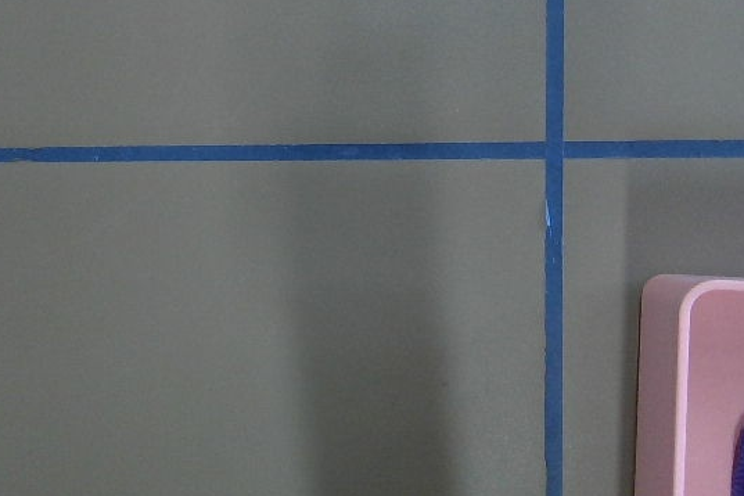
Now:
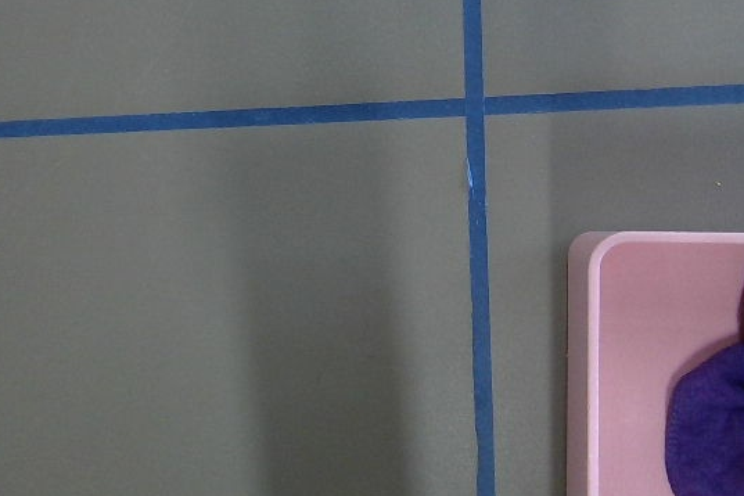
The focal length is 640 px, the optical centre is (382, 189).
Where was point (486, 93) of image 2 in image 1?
[566, 138]
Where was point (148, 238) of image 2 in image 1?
[237, 262]
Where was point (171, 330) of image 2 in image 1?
[254, 349]
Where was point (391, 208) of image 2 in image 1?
[470, 243]
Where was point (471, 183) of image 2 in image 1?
[549, 222]
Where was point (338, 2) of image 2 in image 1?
[427, 47]
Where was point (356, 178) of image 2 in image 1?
[438, 212]
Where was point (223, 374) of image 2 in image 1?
[302, 394]
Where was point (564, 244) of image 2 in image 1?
[638, 284]
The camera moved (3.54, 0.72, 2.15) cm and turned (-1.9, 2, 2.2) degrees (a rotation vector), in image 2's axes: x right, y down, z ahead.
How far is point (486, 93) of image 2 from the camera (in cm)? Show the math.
Match in image 1: (566, 138)
Lens distortion: small
Corrected for the turn = (566, 138) rotated by (1.9, -2, -2.2) degrees = (540, 111)
Shift in x = 540 − 486 = 54 px
Pixels from centre = 540 − 382 = 158 px
Depth = (focal length × move right − pixels from centre × move ahead) / shift = (640 × 3.54 − 158 × 2.15) / 54 = (2265.6 − 339.7) / 54 = 1925.9 / 54 = 35.7 cm
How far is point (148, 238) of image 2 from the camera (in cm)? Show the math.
Match in image 1: (237, 262)
Lens distortion: small
Corrected for the turn = (237, 262) rotated by (1.9, -2, -2.2) degrees = (216, 247)
Shift in x = 216 − 148 = 68 px
Pixels from centre = 216 − 382 = -166 px
Depth = (focal length × move right − pixels from centre × move ahead) / shift = (640 × 3.54 − (-166) × 2.15) / 68 = (2265.6 − (-356.9)) / 68 = 2622.5 / 68 = 38.6 cm
